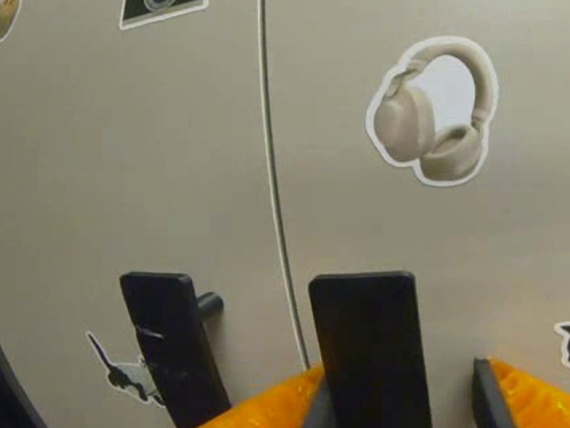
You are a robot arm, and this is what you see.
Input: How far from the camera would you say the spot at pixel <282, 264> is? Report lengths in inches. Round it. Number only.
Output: 6
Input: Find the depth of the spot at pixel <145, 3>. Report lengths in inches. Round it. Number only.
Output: 7
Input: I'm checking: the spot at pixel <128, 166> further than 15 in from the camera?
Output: No.
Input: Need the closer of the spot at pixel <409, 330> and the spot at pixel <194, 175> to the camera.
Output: spot at pixel <409, 330>
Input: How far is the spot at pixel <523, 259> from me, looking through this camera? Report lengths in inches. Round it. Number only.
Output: 5
